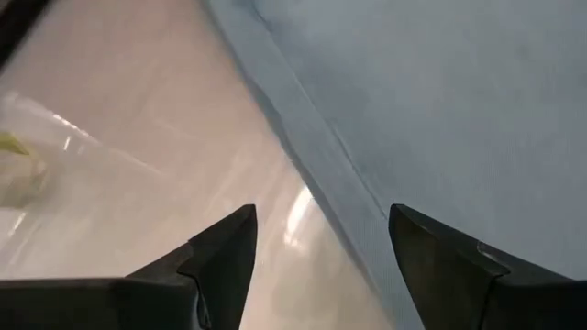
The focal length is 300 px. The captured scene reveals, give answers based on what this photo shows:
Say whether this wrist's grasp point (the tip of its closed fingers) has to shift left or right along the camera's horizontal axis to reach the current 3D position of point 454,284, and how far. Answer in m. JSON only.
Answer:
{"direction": "right", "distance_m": 0.027}

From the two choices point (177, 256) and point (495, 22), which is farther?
point (495, 22)

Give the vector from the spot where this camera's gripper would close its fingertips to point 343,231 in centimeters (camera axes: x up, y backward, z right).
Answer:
(-2.0, -7.2, 1.9)

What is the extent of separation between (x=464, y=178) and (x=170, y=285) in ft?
0.56

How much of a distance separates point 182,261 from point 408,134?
0.16 metres

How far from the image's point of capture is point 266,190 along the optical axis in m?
0.20

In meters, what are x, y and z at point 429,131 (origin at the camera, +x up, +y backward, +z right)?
(0.022, -0.183, 0.082)

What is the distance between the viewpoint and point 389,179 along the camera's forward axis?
0.589ft

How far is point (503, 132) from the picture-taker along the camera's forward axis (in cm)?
17.5

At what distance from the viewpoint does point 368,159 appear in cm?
18.5

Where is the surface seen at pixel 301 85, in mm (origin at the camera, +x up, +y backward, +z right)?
(58, -209, 4)

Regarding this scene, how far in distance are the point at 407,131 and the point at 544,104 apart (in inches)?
3.18

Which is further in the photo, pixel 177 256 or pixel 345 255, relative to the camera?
pixel 345 255

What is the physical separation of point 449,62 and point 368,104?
0.196 ft

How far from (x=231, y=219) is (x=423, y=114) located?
14.7cm

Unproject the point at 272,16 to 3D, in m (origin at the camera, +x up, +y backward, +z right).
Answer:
(0.118, -0.229, -0.018)

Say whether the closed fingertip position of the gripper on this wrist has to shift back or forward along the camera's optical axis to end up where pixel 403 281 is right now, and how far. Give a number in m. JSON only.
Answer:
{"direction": "forward", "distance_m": 0.055}

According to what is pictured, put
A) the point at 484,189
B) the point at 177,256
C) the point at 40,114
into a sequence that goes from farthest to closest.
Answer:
the point at 40,114, the point at 484,189, the point at 177,256

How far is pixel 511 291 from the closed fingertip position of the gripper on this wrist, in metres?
0.06

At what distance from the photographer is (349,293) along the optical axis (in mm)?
172

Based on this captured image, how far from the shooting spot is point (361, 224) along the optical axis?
17.8 cm

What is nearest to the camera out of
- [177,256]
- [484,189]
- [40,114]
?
[177,256]

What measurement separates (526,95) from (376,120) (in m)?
0.09

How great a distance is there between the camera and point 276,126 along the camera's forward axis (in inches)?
8.24

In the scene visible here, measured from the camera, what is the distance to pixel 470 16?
0.20m

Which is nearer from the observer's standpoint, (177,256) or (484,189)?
(177,256)

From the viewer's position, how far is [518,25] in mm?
192
